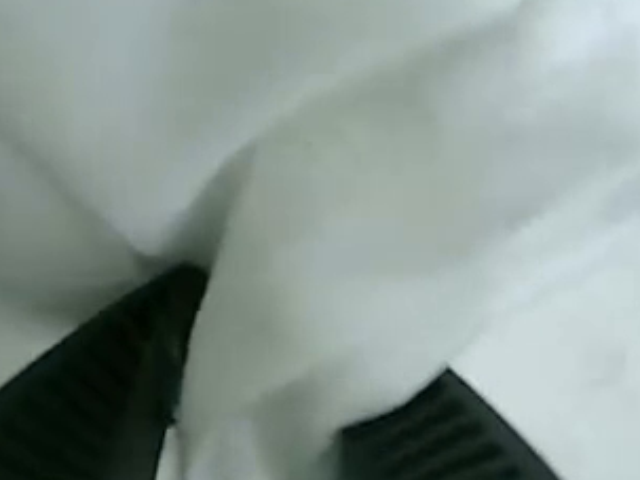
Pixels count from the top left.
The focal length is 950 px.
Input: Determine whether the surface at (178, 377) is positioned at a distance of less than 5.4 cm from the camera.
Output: No.
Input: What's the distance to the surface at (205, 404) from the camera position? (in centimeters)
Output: 11.8
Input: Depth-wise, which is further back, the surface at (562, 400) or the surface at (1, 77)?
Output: surface at (562, 400)
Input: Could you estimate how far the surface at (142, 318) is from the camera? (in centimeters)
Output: 11.9
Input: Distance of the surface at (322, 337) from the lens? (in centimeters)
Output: 11.3
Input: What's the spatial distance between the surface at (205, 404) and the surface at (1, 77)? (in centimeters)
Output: 4.6
